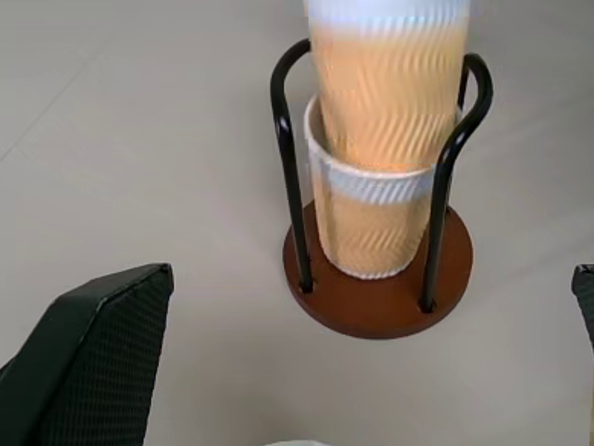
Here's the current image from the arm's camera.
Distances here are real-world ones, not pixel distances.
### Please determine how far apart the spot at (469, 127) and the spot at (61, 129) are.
31.7 cm

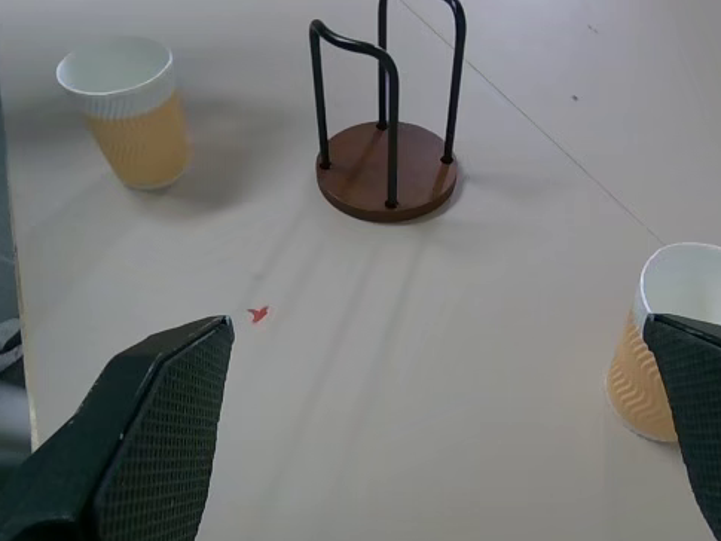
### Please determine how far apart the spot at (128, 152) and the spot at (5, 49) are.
26.3 cm

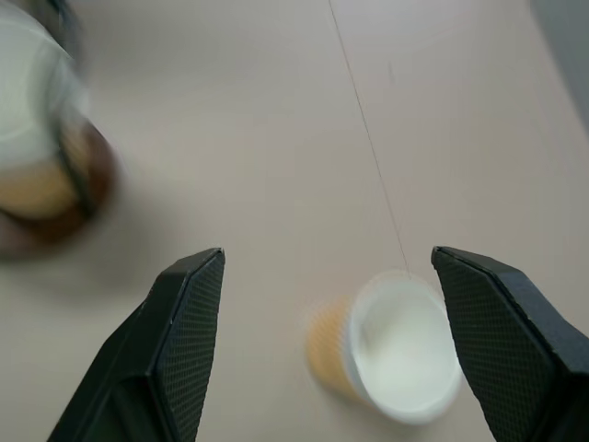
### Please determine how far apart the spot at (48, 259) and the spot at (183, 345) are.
19.7 cm

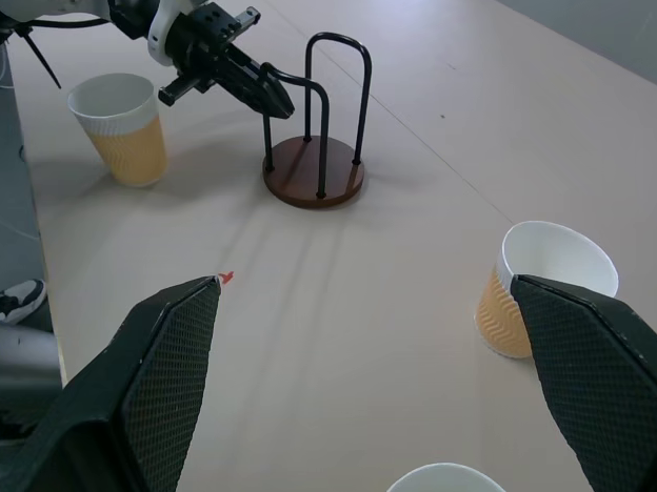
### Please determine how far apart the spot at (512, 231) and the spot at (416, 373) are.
11.9 cm

